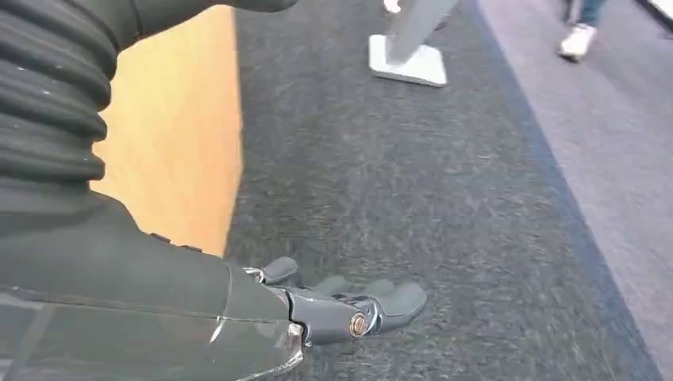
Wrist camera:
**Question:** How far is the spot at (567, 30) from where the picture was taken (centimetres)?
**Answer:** 201.3

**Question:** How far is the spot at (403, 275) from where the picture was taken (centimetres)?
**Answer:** 91.2

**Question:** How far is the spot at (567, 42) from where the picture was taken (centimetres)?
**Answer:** 178.3

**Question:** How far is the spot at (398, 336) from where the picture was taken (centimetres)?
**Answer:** 81.6

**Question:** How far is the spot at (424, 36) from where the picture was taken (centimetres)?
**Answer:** 133.1

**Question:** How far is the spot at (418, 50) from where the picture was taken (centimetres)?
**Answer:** 152.6

